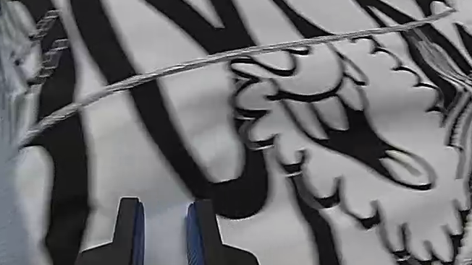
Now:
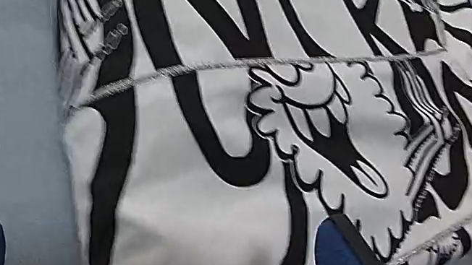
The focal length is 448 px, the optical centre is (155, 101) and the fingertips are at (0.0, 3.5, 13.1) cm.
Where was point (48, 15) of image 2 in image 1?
out of view
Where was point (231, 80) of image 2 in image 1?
[207, 82]
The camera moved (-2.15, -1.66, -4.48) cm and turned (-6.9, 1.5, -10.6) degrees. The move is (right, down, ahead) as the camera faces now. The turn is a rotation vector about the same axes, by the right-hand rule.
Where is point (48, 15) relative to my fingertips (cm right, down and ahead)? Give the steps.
In image 1: out of view, so can't triangulate
Estimated depth ≈ 27.8 cm
Right of the camera ≈ -6.9 cm
Down from the camera ≈ -5.5 cm
Offset = (right, down, depth) - fingertips = (-6.9, -5.5, 27.8) - (0.0, 3.5, 13.1) = (-6.9, -9.0, 14.7) cm
Between the fingers? no
